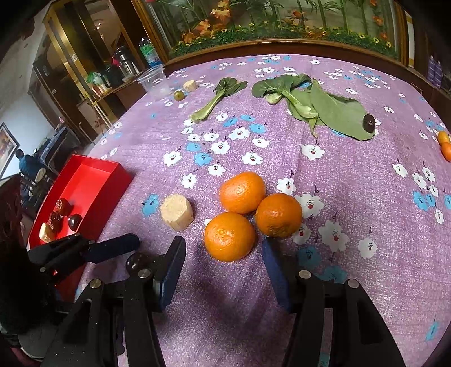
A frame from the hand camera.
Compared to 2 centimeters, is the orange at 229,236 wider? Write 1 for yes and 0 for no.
1

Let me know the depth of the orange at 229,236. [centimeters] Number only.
10.7

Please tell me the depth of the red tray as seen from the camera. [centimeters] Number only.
23.9

